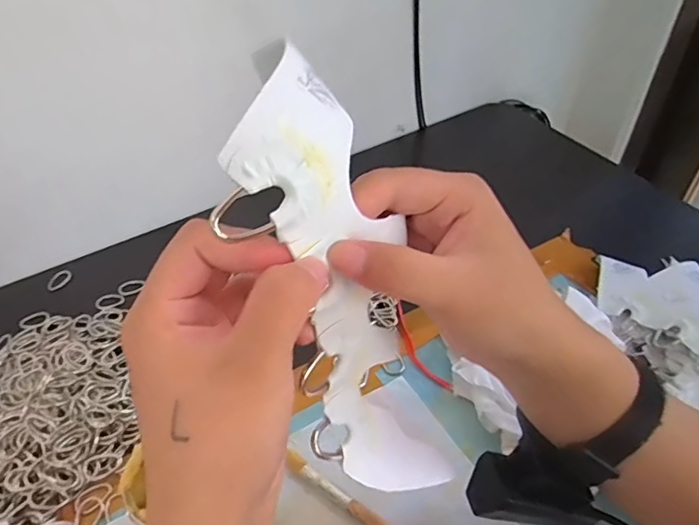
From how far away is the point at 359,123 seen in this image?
0.74 m

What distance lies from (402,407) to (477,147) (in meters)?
0.44

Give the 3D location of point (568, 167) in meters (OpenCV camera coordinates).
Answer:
(0.275, -0.118, 0.663)

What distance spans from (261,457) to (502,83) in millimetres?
936

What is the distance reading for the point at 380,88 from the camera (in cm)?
70.6

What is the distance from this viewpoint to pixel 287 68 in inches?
7.29

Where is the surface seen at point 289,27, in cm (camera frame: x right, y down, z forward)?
(-8.0, -30.7, 68.6)

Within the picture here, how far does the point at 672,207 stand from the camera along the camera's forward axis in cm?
59.2

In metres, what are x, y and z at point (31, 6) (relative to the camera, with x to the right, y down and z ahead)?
(-0.399, -0.319, 0.644)

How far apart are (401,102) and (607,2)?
1.252ft

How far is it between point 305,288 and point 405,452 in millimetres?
115

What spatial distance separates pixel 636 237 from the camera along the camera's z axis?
59.6 cm

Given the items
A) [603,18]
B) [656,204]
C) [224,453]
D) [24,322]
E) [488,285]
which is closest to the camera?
[224,453]

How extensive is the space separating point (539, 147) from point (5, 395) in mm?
670

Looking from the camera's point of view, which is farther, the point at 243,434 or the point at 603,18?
the point at 603,18

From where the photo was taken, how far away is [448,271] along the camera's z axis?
0.20 m

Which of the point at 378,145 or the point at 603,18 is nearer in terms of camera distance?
the point at 378,145

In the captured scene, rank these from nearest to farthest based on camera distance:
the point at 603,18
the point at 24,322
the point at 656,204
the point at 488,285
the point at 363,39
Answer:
the point at 488,285 → the point at 24,322 → the point at 656,204 → the point at 363,39 → the point at 603,18

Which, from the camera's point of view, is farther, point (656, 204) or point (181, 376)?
point (656, 204)

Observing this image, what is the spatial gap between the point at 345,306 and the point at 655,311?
362 millimetres

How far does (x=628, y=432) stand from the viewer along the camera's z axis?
0.26m

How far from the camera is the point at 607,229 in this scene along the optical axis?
0.62 metres

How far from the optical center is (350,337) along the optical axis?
221mm
